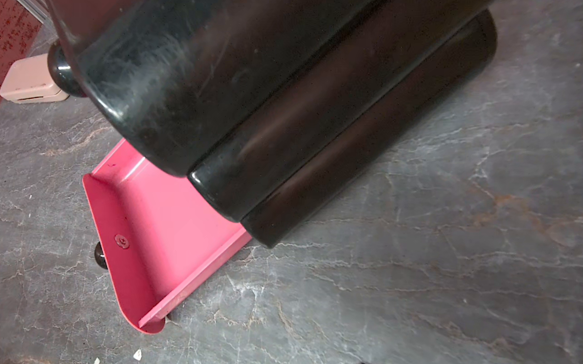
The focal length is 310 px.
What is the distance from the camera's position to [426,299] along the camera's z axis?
209 mm

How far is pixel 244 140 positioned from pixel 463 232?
16.1cm

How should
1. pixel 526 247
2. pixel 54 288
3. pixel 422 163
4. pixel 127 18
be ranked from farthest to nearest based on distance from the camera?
pixel 54 288 > pixel 422 163 > pixel 526 247 > pixel 127 18

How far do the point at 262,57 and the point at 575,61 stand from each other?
24.2 cm

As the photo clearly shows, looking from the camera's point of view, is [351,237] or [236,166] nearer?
[236,166]

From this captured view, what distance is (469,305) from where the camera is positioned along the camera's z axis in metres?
0.202

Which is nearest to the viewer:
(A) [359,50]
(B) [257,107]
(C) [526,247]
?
(B) [257,107]

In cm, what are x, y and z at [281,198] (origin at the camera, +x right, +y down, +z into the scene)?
(-0.8, 1.0, 20.0)

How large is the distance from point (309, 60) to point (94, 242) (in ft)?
0.998

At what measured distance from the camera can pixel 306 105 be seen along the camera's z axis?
0.498 feet

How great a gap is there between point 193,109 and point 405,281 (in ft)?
0.583

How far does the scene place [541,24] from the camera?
0.266m

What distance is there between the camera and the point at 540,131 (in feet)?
0.769

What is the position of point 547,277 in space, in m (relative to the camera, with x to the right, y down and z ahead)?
(0.145, 0.053, 0.200)

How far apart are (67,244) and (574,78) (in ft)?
1.550

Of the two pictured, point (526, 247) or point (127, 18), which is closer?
point (127, 18)

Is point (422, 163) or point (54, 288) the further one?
point (54, 288)

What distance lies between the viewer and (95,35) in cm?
9.7

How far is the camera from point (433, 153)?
248mm

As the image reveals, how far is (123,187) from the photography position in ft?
1.040

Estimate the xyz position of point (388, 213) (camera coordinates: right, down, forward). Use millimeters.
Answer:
(68, 22, 238)

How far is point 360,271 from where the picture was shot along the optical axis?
0.226m

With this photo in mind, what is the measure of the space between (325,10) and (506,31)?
0.715ft
